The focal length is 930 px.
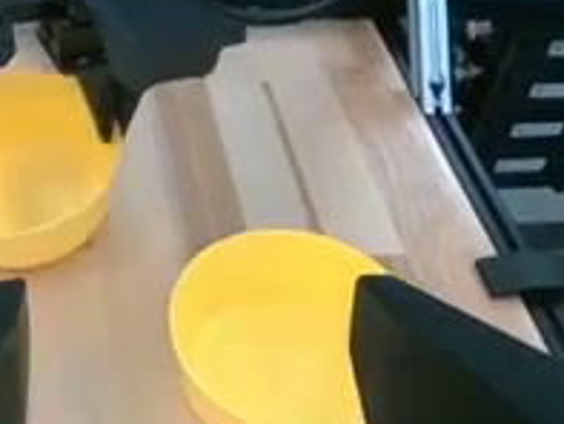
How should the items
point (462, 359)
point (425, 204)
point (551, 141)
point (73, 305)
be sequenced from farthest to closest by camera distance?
point (551, 141), point (425, 204), point (73, 305), point (462, 359)

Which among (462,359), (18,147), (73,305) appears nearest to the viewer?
(462,359)

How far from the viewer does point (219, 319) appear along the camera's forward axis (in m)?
0.477

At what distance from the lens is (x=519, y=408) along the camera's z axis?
78 mm

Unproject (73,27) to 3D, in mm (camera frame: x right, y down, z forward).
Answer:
(-99, -87, 427)

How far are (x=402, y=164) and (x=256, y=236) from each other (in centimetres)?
16.3

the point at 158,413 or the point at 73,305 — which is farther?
the point at 73,305

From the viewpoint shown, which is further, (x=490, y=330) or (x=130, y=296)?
(x=130, y=296)

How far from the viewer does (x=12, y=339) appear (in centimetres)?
8.9

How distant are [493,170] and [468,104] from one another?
3.26 inches

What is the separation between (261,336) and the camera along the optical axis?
1.586ft

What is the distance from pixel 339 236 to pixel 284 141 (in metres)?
0.083

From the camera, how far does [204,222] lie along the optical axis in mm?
539

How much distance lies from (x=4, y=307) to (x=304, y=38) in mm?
612

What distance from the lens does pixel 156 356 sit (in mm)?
466

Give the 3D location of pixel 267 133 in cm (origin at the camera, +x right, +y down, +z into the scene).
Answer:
(-1.1, -5.1, 60.3)

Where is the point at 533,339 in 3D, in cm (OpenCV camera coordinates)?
(12.9, 6.6, 52.3)

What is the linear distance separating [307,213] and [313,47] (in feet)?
0.561

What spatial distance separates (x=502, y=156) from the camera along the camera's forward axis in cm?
83.9

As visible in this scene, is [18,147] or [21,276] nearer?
[21,276]

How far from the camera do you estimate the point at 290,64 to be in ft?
2.168

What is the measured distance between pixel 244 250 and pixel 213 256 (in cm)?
1.9

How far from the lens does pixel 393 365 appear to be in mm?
99
